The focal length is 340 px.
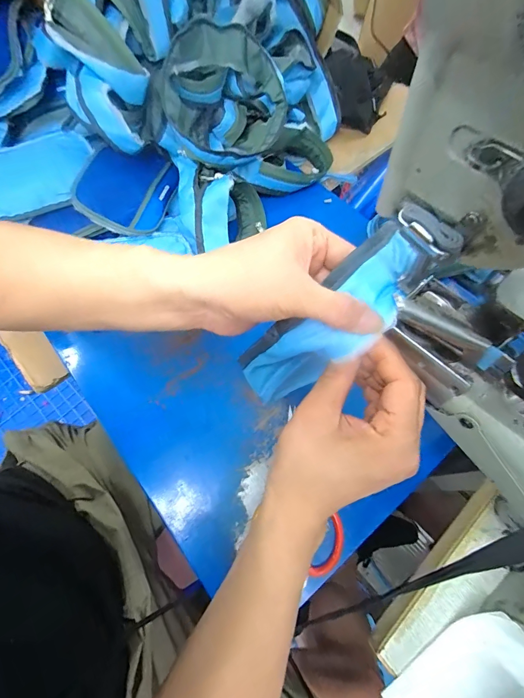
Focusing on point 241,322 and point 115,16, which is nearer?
point 241,322

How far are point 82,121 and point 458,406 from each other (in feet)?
2.210

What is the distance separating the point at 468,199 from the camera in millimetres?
143

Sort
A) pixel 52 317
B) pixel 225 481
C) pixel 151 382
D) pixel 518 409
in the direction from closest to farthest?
pixel 518 409 → pixel 52 317 → pixel 225 481 → pixel 151 382

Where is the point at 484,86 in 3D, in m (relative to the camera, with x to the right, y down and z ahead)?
(0.074, -0.087, 0.113)

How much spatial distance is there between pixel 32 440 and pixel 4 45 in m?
0.621

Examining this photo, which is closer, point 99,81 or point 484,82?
point 484,82

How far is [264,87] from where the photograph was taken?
57.6 cm

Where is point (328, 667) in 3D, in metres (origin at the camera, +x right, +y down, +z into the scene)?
(0.095, 0.453, 0.485)

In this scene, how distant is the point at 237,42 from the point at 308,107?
0.862ft

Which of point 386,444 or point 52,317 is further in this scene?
point 52,317

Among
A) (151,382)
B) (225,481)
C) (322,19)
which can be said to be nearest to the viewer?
(225,481)

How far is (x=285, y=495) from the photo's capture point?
22.4cm

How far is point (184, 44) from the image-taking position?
52.8 cm

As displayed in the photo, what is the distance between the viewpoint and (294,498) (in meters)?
0.222

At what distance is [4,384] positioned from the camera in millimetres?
856

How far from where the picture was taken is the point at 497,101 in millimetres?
113

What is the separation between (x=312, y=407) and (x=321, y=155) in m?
0.631

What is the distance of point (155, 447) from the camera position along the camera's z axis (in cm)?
47.6

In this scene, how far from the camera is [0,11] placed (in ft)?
1.743

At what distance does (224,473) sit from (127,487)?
13.5cm

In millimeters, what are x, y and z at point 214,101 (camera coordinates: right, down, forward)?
(-82, -428, 589)
